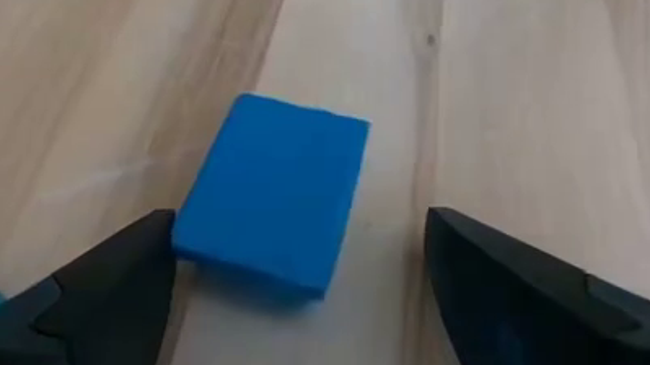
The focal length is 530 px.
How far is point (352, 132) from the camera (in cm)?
10.7
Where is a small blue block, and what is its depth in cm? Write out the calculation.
Pixel: (263, 217)
Endpoints: (201, 172), (347, 214)
Size in pixels = sqrt((347 - 201)^2 + (214 - 172)^2) = 152 px
Actual size: about 2.9 cm
Distance from the camera = focal length * actual size / size in pixels = 530 * 2.9 / 152 = 10.1 cm
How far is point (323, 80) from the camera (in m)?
0.142
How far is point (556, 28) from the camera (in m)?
0.148
